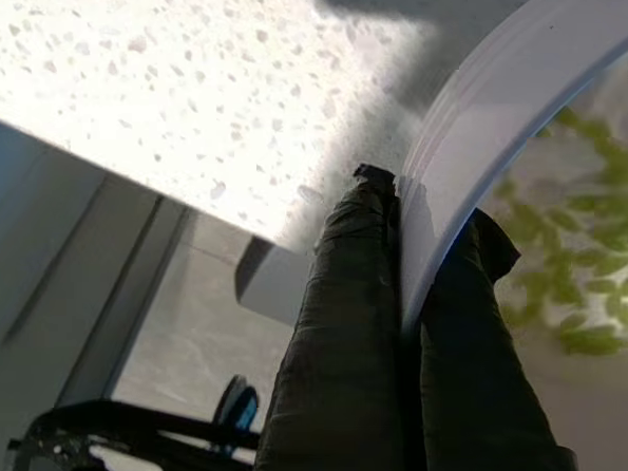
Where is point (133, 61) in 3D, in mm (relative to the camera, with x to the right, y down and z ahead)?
(-53, -51, 205)

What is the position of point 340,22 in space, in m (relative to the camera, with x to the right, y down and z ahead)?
(0.007, -0.057, 0.186)

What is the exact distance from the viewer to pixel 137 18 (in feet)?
0.639

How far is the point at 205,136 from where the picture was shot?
219 mm

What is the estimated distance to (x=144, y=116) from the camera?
21.8 cm

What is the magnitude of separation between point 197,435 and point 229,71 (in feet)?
0.644

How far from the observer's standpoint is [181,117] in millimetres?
216

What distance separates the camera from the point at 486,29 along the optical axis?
0.179 metres

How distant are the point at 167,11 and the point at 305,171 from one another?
64mm

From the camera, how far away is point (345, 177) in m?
0.221

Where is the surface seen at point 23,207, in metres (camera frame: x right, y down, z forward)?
(-0.320, -0.031, 0.760)

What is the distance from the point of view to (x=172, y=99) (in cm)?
21.2

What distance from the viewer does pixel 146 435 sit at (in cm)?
31.0

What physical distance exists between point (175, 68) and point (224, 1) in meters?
0.027

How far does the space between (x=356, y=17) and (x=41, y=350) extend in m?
0.907

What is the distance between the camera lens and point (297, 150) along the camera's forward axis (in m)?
0.217
